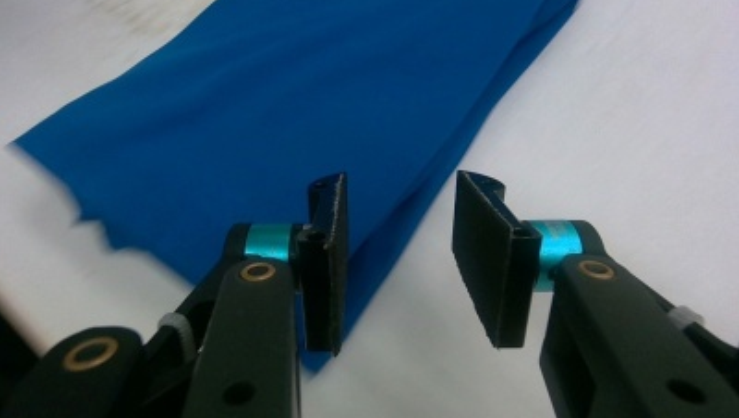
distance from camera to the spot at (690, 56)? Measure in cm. Depth: 17.7 centimetres.
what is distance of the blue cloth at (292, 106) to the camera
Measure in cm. The camera is 18.1 centimetres from the blue cloth at (292, 106).
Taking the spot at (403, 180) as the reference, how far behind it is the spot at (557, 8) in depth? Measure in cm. Just about 2.9 centimetres.
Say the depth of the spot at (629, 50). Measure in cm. Around 18.2 centimetres.
